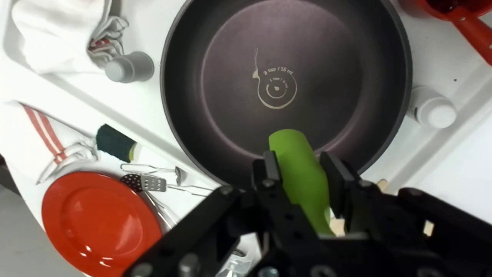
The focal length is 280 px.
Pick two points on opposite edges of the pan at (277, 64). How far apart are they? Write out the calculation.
Real span ≈ 30.8 cm
Edges: (162, 94), (408, 94)
Apparent span = 408 - 162 = 246 px
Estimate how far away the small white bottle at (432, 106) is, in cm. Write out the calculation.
Real span ≈ 4.0 cm
Edges: (421, 124), (440, 94)
Apparent span = √((440 - 421)² + (124 - 94)²) = 36 px
Depth = focal length × real span / apparent span = 280 × 4.0 / 36 = 31.1 cm
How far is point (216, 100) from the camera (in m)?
0.431
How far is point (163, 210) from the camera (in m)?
0.539
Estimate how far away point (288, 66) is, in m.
0.396
